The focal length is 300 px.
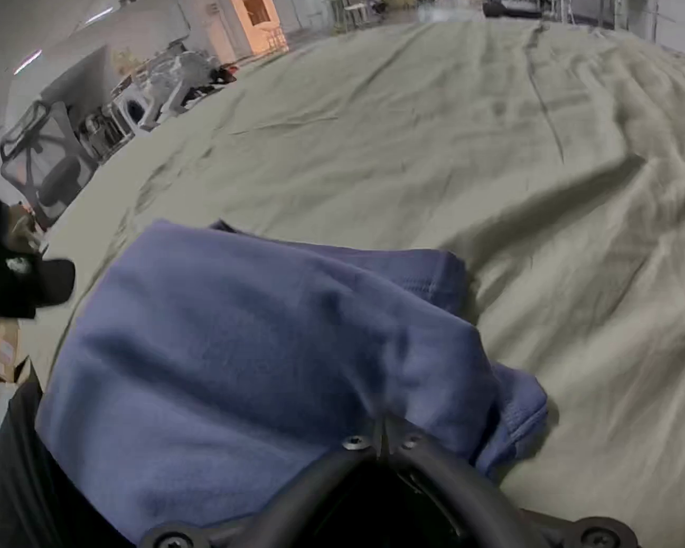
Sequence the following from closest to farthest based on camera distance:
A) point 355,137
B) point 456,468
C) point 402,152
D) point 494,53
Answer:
1. point 456,468
2. point 402,152
3. point 355,137
4. point 494,53

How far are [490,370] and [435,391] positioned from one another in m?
0.022

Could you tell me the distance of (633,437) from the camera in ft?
0.204

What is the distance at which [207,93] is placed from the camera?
79.8 centimetres

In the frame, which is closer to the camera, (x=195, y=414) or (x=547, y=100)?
(x=195, y=414)

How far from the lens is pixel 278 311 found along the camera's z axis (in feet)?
0.409

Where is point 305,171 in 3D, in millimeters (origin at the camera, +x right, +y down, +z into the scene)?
(-30, -78, 222)

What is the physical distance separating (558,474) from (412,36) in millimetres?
714

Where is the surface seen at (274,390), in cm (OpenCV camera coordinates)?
(-2.8, 4.5, 11.0)

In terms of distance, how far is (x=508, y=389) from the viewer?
9.2 centimetres

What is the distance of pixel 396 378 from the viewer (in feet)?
0.350

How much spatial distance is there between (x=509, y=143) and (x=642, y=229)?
0.347 ft

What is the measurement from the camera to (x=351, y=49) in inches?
20.17

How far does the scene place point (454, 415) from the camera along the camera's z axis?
8.7 centimetres

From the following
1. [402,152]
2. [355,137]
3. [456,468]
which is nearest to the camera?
[456,468]

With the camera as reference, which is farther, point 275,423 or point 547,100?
point 547,100

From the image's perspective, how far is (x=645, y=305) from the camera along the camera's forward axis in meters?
0.085

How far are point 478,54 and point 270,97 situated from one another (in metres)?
0.313

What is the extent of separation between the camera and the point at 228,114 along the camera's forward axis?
1.448ft

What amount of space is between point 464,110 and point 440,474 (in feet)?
0.844

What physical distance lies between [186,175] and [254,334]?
28.6 centimetres

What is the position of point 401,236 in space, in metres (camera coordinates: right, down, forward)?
(0.030, -0.019, 0.151)

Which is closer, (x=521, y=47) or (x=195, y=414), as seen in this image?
(x=195, y=414)
